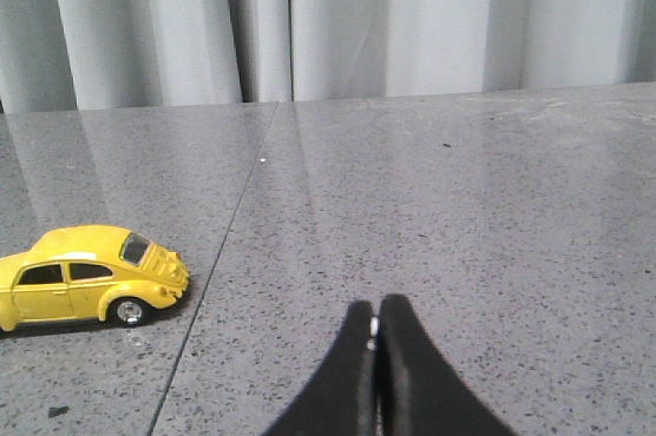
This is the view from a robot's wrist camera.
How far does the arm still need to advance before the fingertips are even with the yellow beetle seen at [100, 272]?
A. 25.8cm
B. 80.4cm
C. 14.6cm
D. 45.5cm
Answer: C
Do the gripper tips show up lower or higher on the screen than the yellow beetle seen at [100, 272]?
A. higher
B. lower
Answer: B
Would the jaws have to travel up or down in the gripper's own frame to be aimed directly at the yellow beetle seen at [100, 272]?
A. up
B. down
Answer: B
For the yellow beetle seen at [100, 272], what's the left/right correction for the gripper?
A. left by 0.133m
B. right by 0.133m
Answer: A
